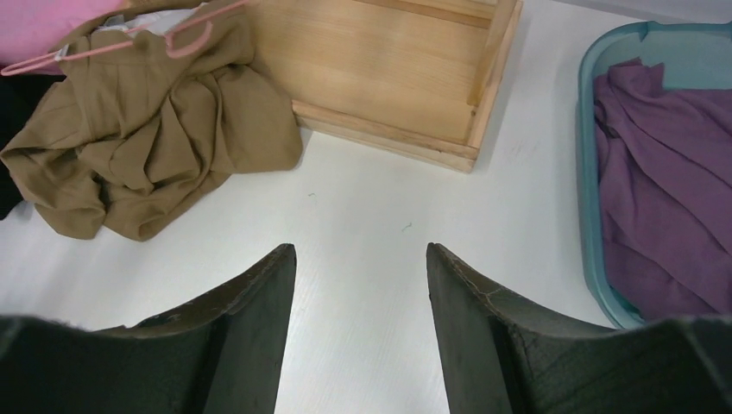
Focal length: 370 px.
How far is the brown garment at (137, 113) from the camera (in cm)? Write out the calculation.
Actual span ~ 21.6 cm
Endpoints: (108, 53), (185, 210)
Apparent span = sqrt((185 - 108)**2 + (210 - 53)**2) = 175 px
Distance from the camera = focal length * actual span / apparent span = 370 * 21.6 / 175 = 45.7 cm
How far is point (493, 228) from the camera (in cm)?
47.3
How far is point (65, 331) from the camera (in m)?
0.039
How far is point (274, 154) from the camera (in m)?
0.505
